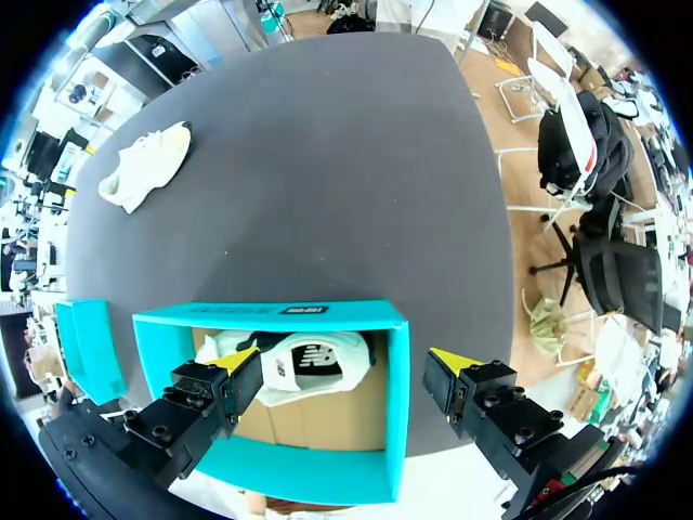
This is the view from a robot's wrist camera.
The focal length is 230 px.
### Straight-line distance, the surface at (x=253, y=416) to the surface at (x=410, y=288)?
14.6 inches

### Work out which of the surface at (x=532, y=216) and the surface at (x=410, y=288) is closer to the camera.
the surface at (x=410, y=288)

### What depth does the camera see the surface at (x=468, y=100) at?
13.0 inches

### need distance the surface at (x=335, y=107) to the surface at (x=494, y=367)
17.3 inches

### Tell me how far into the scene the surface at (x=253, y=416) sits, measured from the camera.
13.5 inches

